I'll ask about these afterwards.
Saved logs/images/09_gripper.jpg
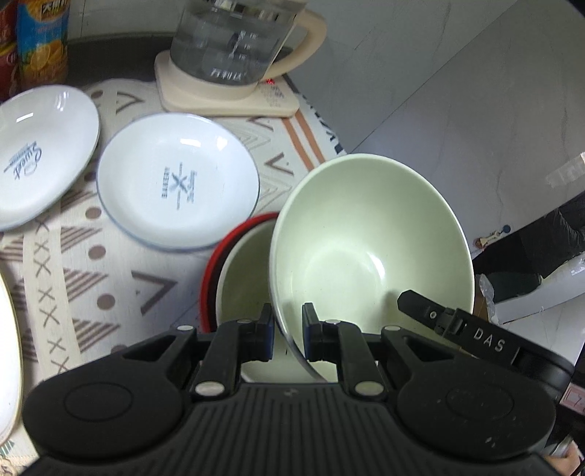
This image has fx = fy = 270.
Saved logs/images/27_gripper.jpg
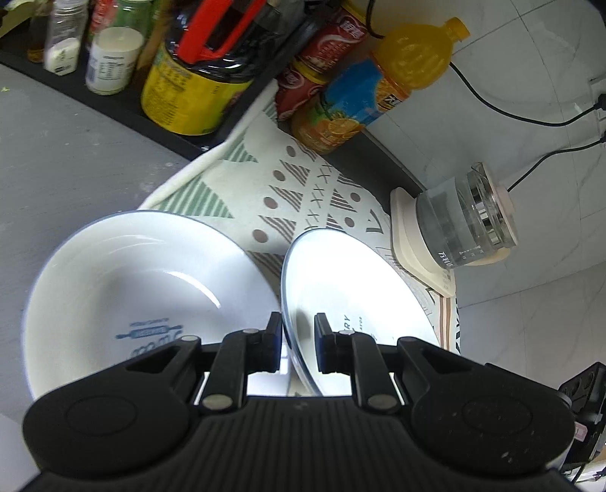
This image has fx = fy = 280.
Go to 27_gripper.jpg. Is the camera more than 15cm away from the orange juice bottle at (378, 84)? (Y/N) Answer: Y
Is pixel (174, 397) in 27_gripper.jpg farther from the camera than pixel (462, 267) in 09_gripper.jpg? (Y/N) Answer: N
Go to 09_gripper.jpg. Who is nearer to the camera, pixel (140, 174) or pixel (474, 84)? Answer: pixel (140, 174)
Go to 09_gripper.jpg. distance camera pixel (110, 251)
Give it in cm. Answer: 21.5cm
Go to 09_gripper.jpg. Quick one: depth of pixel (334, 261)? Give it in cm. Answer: 20.0cm
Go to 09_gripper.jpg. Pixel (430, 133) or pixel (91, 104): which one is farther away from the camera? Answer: pixel (430, 133)
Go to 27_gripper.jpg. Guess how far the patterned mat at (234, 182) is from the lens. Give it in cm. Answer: 29.3cm
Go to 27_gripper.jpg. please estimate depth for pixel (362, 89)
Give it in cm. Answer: 29.2cm
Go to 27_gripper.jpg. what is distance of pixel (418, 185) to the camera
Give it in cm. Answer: 51.7cm
